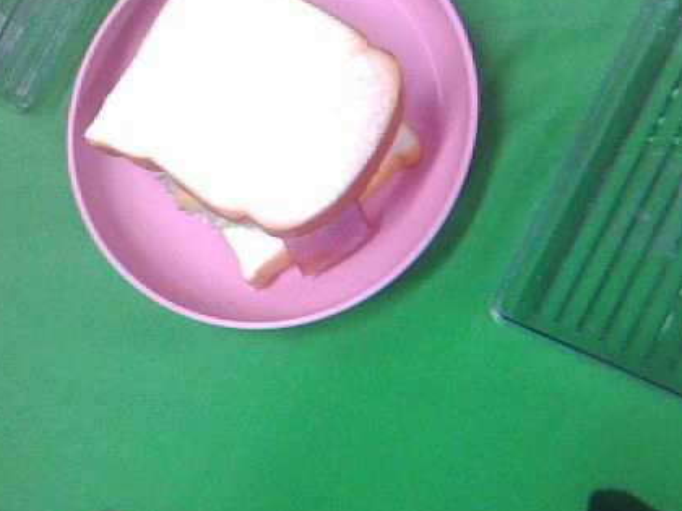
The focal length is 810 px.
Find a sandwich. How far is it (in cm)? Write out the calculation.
Location: (252, 99)
Endpoints: (136, 54), (368, 197)
Size in the image = sqrt((368 - 136)^2 + (197 - 54)^2) = 273 px
Physical size: about 13.4 cm
Depth = focal length * physical size / size in the image = 810 * 13.4 / 273 = 39.8 cm
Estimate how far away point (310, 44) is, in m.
0.376
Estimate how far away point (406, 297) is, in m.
0.407
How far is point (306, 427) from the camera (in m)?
0.410
